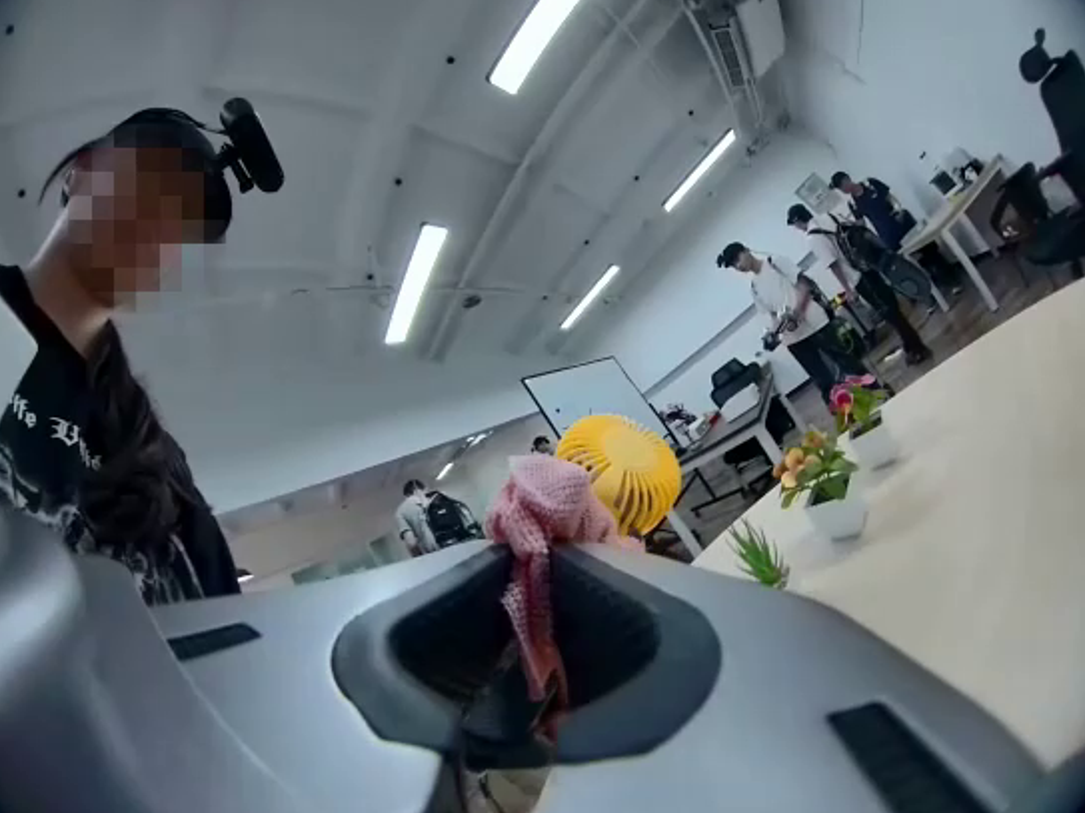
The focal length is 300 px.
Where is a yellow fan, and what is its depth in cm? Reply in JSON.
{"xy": [634, 470], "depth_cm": 14.5}
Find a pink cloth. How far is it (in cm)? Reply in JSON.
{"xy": [546, 502], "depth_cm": 10.1}
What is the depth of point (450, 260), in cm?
331.8
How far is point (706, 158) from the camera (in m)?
2.727
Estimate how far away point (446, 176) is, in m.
2.455
